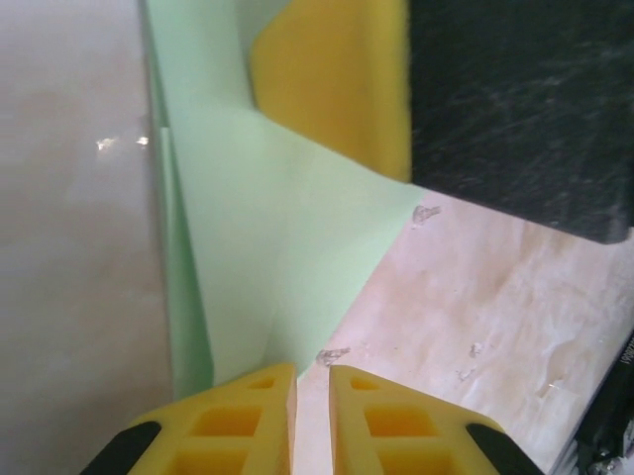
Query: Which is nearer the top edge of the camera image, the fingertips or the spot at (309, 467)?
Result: the fingertips
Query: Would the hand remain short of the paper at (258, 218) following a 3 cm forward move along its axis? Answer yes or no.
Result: no
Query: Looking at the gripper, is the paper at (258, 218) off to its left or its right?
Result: left
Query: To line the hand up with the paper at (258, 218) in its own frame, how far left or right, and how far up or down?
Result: left 1.3 cm; up 3.8 cm
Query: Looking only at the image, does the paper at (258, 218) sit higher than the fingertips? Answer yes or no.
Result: yes
